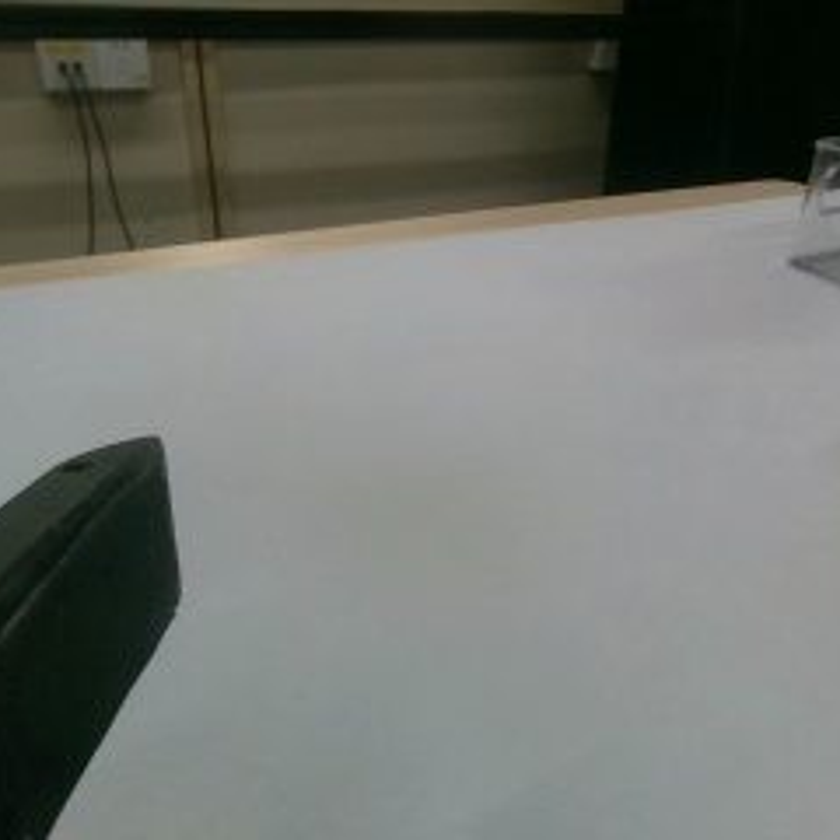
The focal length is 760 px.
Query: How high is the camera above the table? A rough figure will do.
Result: Approx. 6 in
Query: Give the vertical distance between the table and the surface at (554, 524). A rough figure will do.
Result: Approx. 0 in
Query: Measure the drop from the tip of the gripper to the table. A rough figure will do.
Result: Approx. 4 in
